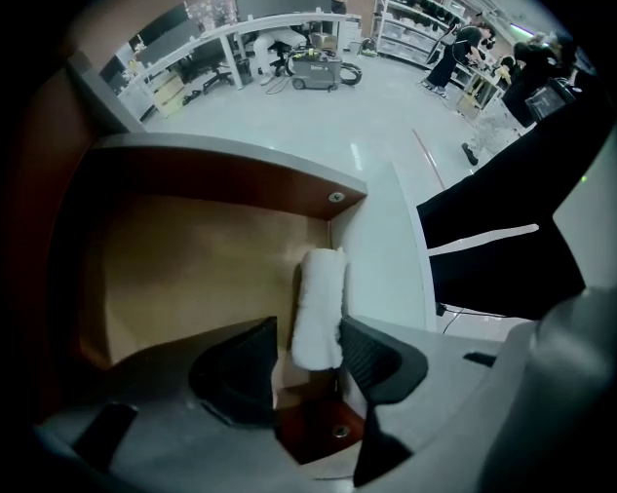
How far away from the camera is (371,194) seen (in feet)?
0.346

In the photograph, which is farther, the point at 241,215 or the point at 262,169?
the point at 241,215

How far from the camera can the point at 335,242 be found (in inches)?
5.56

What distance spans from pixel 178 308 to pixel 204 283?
1.75 inches

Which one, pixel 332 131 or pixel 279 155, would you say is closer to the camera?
pixel 279 155

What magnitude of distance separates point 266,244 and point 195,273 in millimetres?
58

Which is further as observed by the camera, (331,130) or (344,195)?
(331,130)

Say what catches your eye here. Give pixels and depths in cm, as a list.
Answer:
- open desk drawer [182,276]: 8.7 cm

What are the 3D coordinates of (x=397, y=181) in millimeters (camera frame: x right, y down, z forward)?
(61, -44, 87)

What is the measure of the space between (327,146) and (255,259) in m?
0.971

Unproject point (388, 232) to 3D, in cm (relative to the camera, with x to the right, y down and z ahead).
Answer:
(5.4, -0.9, 9.2)

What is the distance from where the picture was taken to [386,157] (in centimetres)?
79.9

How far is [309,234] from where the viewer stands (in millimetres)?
139

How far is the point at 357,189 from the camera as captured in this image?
4.07 inches

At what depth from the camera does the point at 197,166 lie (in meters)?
0.070

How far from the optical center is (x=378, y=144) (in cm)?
82.6

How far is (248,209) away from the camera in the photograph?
0.372 ft

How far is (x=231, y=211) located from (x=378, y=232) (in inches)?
4.51
